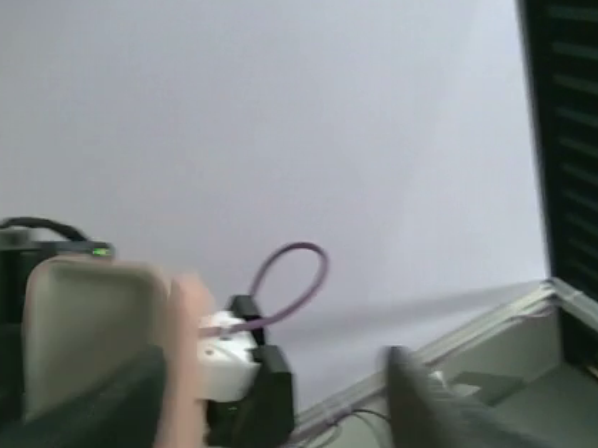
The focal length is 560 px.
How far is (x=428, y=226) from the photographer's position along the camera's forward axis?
0.892 m

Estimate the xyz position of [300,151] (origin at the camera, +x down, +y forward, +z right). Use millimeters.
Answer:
(-99, 786, 2)

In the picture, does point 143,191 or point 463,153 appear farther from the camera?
point 463,153

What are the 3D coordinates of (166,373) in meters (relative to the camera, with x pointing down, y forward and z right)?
(0.037, 0.136, -0.033)

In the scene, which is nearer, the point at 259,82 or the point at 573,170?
the point at 259,82

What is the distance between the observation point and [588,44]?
2478mm

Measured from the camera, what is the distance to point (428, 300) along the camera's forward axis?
3.113ft

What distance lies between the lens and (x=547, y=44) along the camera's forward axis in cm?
268.2

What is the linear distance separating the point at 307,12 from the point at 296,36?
0.106 feet

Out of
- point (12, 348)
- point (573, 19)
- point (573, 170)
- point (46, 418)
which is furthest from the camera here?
point (573, 170)

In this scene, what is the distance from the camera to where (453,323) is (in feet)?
3.221

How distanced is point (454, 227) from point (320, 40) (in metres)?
0.372

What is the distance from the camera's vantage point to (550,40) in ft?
8.717

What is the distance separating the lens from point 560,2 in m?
2.538

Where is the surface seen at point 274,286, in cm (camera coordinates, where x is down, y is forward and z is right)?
(9.4, 83.4, -3.6)

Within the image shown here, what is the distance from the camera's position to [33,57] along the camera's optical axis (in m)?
0.652

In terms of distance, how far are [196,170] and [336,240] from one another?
23.9 cm

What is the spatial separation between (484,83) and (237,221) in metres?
0.418

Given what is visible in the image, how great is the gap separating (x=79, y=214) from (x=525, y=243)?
72.3cm

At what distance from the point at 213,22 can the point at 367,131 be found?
25.7cm

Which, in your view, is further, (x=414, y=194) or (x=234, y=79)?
(x=414, y=194)

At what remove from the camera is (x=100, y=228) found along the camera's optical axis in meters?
0.738

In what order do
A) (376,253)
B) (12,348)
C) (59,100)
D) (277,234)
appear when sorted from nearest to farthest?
(12,348), (59,100), (277,234), (376,253)
